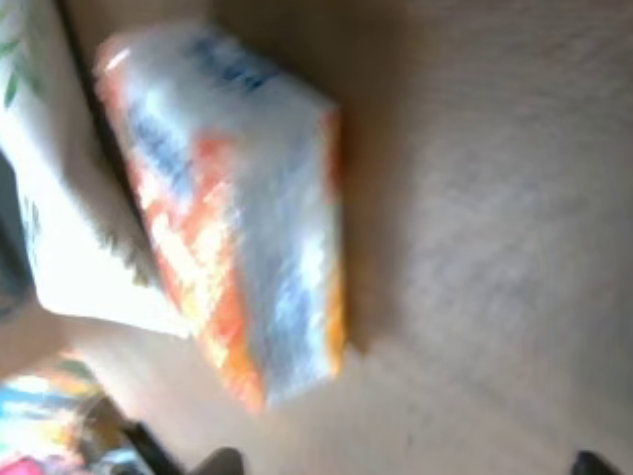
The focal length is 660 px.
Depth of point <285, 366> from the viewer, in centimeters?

15.2 centimeters.

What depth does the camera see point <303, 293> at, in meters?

0.139 meters.

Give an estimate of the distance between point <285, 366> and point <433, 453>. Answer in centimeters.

4.0 centimeters.

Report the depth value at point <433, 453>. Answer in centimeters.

15.2 centimeters.

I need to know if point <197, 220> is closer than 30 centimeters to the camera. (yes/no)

Yes.

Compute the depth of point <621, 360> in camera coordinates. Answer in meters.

0.087 meters.

